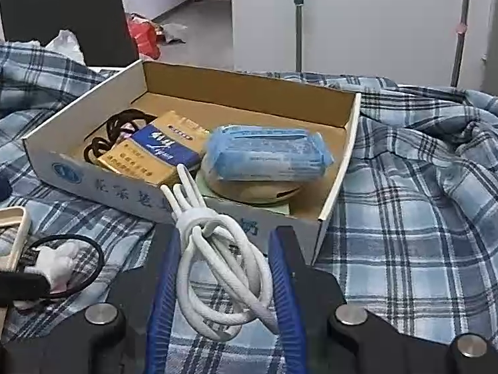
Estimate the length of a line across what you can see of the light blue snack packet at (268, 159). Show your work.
Physical size ~ 3.7 cm
Endpoints: (268, 127), (268, 180)
Size in pixels = 180 - 127 = 53 px
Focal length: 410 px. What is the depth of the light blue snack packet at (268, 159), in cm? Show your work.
Depth = focal length * physical size / size in pixels = 410 * 3.7 / 53 = 28.6 cm
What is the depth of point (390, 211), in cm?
28.4
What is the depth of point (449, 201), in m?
0.286
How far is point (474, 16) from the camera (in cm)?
117.6
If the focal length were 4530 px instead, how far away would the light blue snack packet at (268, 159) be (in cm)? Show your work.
Depth = focal length * physical size / size in pixels = 4530 * 3.7 / 53 = 316.2 cm
